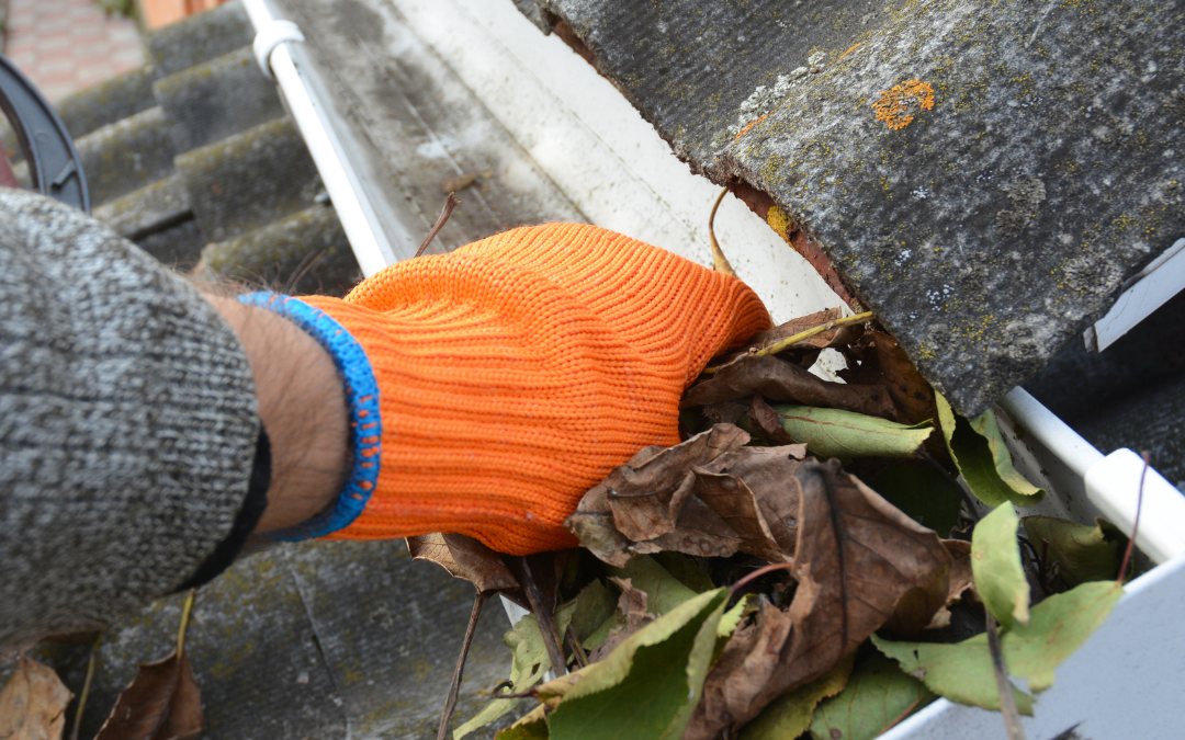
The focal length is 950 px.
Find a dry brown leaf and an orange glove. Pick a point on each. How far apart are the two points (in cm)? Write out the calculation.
Dry brown leaf: pixel (826, 595), depth ≈ 29.6 cm
Orange glove: pixel (519, 376), depth ≈ 34.6 cm
Offset in the image plane ≈ 12.1 cm
Depth offset = 34.6 − 29.6 = 5.0 cm
Straight-line distance = √(offset in the image plane² + depth offset²) = √(12.1² + 5.0²) = 13.1 cm
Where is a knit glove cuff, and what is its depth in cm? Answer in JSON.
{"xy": [356, 403], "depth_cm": 29.9}
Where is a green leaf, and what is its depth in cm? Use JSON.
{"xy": [1017, 648], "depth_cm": 27.7}
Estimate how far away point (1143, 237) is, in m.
0.321
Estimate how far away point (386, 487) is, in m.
0.309
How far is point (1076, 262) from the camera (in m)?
0.325
